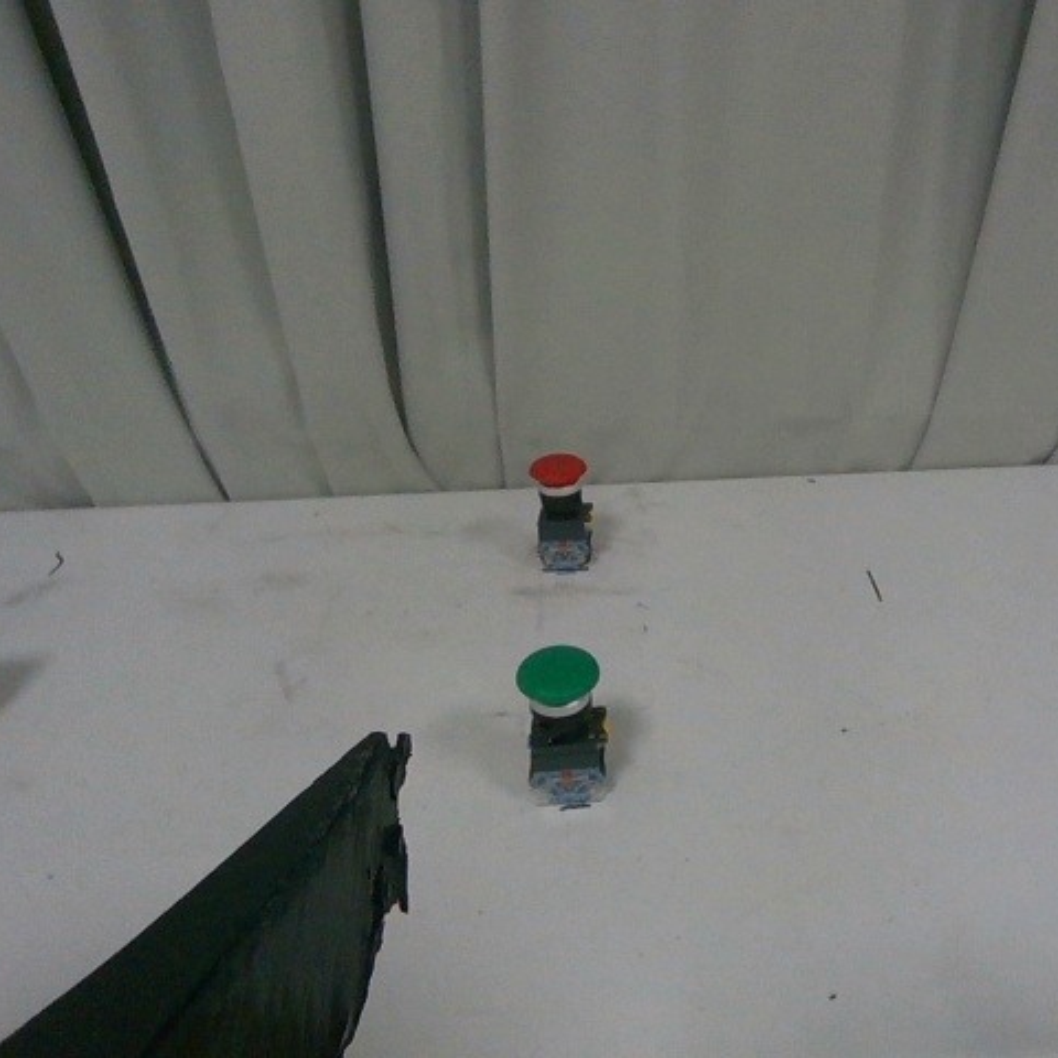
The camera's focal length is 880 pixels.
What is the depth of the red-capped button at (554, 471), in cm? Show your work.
True size ≈ 3.7 cm
Endpoints: (530, 471), (585, 471)
Apparent size = 585 - 530 = 55 px
Distance from the camera = focal length · true size / apparent size = 880 · 3.7 / 55 = 59.2 cm
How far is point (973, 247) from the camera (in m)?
0.61
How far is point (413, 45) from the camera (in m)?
0.52
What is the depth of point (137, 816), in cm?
43.5
